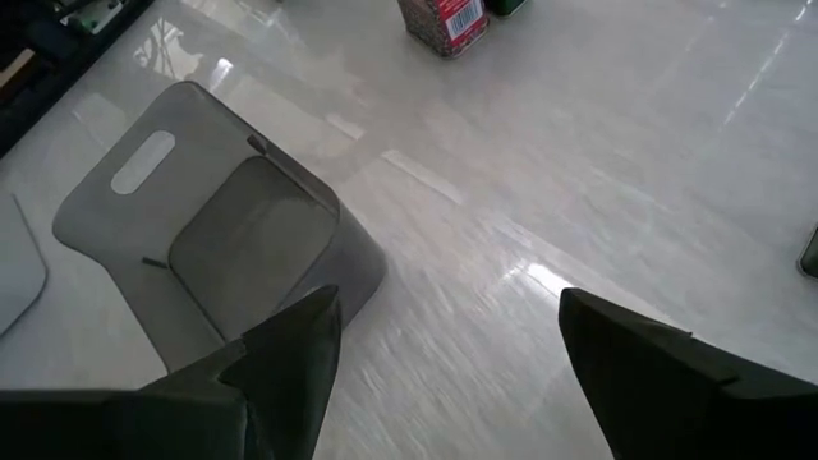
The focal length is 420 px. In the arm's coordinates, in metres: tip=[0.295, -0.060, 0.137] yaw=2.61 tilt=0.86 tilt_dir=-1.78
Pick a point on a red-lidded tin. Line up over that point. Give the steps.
Red-lidded tin: at (447, 23)
Where the gripper would land: (516, 368)
Offset right in the image: about -0.018 m
Offset up in the image: about 0.230 m
Image right, in the arm's axes = (cos(yaw), sin(yaw)) = (cos(2.61), sin(2.61)) = (-0.862, 0.507)
Image up, in the arm's axes = (-sin(yaw), cos(yaw)) = (-0.507, -0.862)
Move = offset right * image right + offset up * image up = -0.018 * (-0.862, 0.507) + 0.230 * (-0.507, -0.862) = (-0.101, -0.207) m
Target = tip + move = (0.295, -0.060) + (-0.101, -0.207) = (0.194, -0.267) m
Distance to move = sqrt((-0.101)^2 + (-0.207)^2) = 0.230 m
Lined up to begin with (within 0.02 m)? 0.230 >= 0.02, so no
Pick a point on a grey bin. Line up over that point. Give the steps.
Grey bin: at (220, 237)
Where the gripper would land: (516, 368)
Offset right in the image: about -0.224 m
Offset up in the image: about 0.111 m
Image right, in the arm's axes = (cos(yaw), sin(yaw)) = (cos(2.61), sin(2.61)) = (-0.862, 0.507)
Image up, in the arm's axes = (-sin(yaw), cos(yaw)) = (-0.507, -0.862)
Move = offset right * image right + offset up * image up = -0.224 * (-0.862, 0.507) + 0.111 * (-0.507, -0.862) = (0.137, -0.209) m
Target = tip + move = (0.295, -0.060) + (0.137, -0.209) = (0.432, -0.269) m
Distance to move = sqrt(0.137^2 + (-0.209)^2) = 0.250 m
Lined up to begin with (within 0.02 m)? 0.250 >= 0.02, so no
